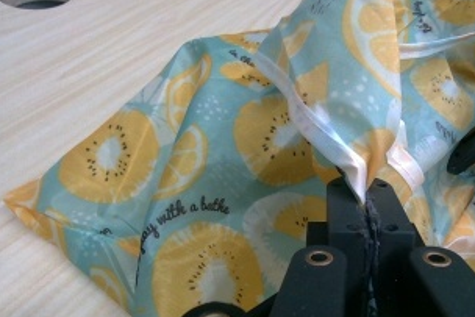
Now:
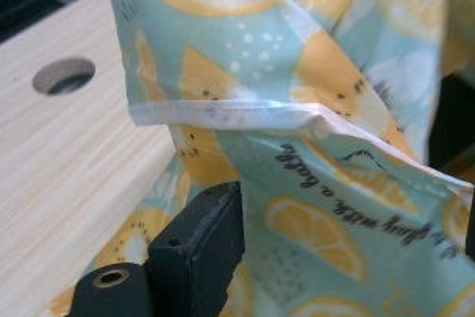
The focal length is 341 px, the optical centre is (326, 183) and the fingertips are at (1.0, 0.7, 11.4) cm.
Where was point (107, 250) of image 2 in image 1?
[77, 150]
